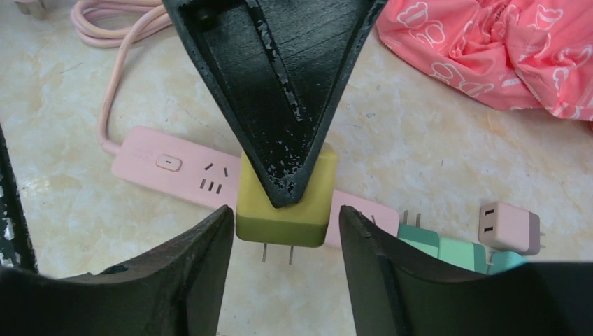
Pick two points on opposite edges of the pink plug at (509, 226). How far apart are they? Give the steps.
Real span ≈ 4.4 cm
Opposite edges: (505, 250), (514, 205)
Apparent span = sqrt((514 - 505)^2 + (250 - 205)^2) = 46 px
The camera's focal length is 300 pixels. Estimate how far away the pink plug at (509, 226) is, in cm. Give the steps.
Distance = focal length * real span / apparent span = 300 * 4.4 / 46 = 28.7 cm
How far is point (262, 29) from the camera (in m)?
0.097
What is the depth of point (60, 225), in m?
0.227
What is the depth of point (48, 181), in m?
0.234
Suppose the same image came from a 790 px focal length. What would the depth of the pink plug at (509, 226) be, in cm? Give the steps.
Distance = focal length * real span / apparent span = 790 * 4.4 / 46 = 75.6 cm
